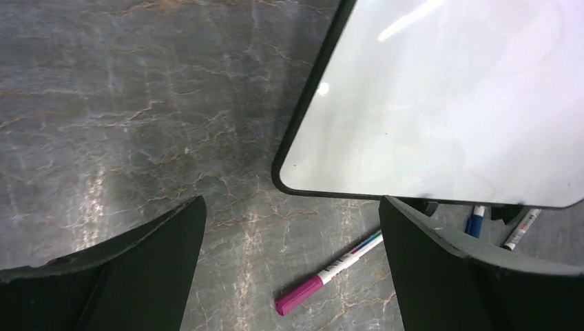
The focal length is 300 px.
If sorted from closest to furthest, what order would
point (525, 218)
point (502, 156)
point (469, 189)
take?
point (502, 156)
point (469, 189)
point (525, 218)

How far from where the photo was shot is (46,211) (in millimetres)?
175

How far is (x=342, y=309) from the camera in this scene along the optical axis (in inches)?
10.37

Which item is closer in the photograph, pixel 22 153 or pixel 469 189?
pixel 22 153

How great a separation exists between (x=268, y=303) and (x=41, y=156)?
0.596ft

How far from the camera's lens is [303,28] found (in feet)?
0.827

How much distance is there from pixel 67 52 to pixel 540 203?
1.556 ft

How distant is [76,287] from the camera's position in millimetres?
62

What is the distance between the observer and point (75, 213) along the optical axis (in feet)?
0.594

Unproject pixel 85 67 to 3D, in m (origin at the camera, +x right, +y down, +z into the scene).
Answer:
(-0.133, -0.062, 0.185)

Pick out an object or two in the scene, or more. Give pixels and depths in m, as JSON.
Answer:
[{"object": "grey table", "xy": [138, 103], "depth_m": 0.197}, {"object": "whiteboard", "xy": [441, 103], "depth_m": 0.194}]

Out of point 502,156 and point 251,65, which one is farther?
point 502,156

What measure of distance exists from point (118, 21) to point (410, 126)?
0.206m

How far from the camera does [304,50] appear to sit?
253 millimetres

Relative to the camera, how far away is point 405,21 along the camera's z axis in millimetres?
148

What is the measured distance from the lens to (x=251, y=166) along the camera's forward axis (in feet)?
0.754

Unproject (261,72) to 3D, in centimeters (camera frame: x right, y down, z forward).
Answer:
(-2.8, -7.4, 23.5)

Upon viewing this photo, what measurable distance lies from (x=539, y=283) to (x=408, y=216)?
0.215ft
